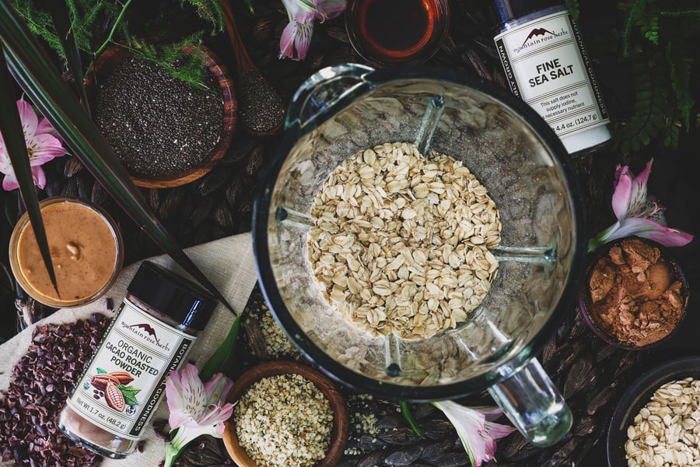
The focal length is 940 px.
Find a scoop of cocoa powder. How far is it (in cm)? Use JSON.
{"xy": [635, 294], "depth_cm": 54.1}
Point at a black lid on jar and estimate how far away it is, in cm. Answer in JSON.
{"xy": [173, 295], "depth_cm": 51.8}
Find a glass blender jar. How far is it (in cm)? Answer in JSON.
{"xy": [520, 251], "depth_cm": 51.1}
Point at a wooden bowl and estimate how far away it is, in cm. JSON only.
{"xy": [226, 120], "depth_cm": 53.4}
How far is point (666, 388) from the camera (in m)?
0.563
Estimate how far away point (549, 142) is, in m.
0.456
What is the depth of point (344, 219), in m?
0.514
